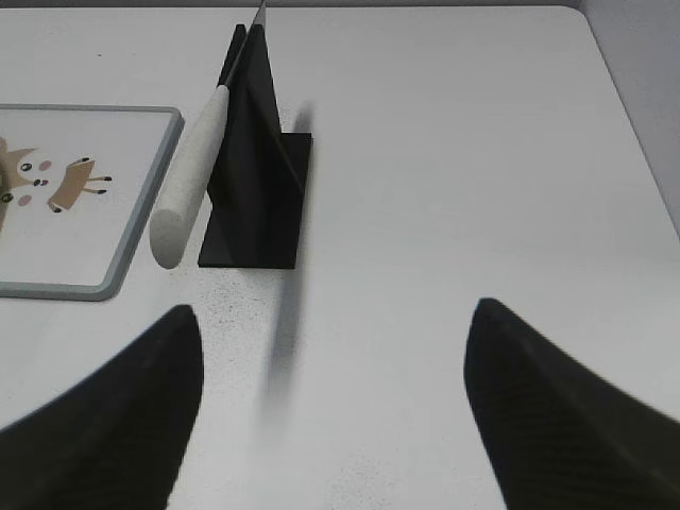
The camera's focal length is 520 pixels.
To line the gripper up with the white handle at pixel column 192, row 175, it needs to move three inches to the left.
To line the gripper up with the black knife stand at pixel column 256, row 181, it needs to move two inches to the left.
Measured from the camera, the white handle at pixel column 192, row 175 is eleven inches away.
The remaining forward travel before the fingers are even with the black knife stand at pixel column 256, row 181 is eleven inches.
